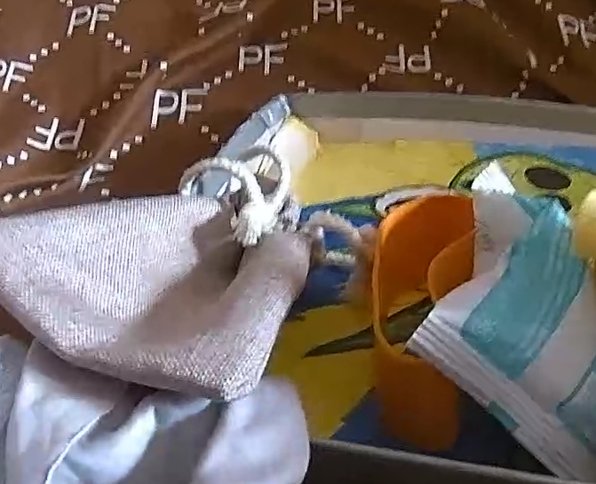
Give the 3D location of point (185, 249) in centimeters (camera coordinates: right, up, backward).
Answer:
(-3.9, -0.3, -22.9)

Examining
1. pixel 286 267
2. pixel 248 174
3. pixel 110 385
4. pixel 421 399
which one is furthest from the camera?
pixel 248 174

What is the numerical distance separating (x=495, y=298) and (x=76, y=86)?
0.325m

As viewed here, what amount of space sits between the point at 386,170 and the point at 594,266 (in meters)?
0.191

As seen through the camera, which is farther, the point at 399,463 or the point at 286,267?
the point at 286,267

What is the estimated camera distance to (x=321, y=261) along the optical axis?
240 mm

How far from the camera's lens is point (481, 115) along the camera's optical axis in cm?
36.9

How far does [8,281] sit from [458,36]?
1.153ft

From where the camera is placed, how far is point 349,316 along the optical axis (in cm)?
26.2

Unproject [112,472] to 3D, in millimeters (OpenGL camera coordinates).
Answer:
(-40, -49, -131)

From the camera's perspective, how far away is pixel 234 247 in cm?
23.6

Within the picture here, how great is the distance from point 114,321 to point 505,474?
111 millimetres

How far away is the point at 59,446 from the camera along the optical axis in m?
0.132

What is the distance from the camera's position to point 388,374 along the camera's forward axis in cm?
19.1

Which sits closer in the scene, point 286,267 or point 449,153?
point 286,267

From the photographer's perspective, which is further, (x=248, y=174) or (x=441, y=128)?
(x=441, y=128)

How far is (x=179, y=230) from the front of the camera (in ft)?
0.761

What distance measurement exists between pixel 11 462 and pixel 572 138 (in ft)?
1.104

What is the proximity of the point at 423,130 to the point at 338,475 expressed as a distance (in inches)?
9.87

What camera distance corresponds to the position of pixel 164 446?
0.136m

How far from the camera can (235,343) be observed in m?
0.153

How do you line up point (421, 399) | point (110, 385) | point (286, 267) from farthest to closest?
point (286, 267) > point (421, 399) > point (110, 385)

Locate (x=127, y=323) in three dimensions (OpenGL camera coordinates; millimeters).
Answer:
(-46, -22, -174)
